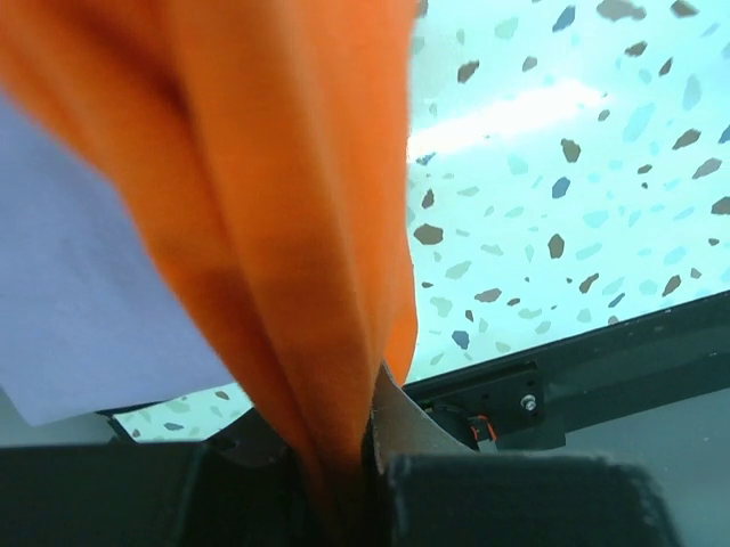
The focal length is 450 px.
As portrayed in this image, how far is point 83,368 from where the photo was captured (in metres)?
0.284

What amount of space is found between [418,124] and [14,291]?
25.7 cm

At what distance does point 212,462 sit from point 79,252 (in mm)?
250

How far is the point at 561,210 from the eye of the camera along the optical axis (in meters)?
0.316

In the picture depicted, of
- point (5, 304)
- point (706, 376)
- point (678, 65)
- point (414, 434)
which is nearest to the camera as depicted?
point (414, 434)

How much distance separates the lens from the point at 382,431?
7.9cm

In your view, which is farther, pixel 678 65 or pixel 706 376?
pixel 706 376

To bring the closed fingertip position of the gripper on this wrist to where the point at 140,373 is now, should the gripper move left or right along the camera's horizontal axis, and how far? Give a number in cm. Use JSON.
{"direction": "left", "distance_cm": 14.4}

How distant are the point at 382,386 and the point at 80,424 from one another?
38.0cm

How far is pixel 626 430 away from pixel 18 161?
52.0 centimetres

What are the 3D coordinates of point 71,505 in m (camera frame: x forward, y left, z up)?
(0.031, 0.021, -0.016)

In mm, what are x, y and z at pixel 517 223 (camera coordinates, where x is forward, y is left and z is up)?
(318, -104, 38)

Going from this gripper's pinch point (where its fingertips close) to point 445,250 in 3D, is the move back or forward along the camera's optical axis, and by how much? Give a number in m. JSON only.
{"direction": "forward", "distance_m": 0.175}

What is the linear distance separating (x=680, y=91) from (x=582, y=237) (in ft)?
0.360

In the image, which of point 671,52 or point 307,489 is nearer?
point 307,489

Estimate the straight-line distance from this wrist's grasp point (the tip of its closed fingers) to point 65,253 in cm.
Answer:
19.4

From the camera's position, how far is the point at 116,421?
385 mm

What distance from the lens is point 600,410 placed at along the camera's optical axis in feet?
1.360

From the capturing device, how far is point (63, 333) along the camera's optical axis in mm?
269

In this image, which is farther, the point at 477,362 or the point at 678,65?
the point at 477,362

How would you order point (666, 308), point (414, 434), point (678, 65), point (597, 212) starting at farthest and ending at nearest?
point (666, 308) → point (597, 212) → point (678, 65) → point (414, 434)

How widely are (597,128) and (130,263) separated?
303 millimetres

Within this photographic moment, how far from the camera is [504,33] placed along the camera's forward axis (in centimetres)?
25.8

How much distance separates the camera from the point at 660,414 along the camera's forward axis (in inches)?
16.72

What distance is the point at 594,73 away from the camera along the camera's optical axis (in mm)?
273

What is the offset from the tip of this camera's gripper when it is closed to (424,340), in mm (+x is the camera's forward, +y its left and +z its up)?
(213, -51, -27)

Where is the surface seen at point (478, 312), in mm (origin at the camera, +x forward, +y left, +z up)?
(353, -84, -28)
